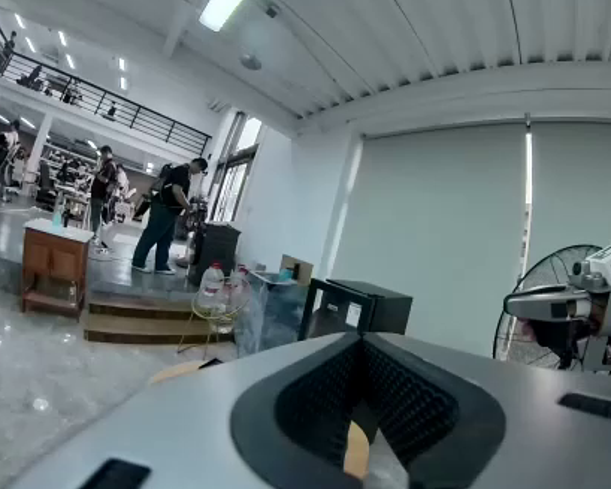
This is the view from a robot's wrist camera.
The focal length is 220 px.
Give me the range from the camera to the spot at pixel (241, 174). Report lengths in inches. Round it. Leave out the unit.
217
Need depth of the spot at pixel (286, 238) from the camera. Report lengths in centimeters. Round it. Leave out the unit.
295
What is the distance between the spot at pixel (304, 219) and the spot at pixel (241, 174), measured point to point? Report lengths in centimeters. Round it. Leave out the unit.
349
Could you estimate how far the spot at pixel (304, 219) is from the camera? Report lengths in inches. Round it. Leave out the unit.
108
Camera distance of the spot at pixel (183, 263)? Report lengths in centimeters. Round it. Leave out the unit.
417
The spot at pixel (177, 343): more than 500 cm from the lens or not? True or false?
false
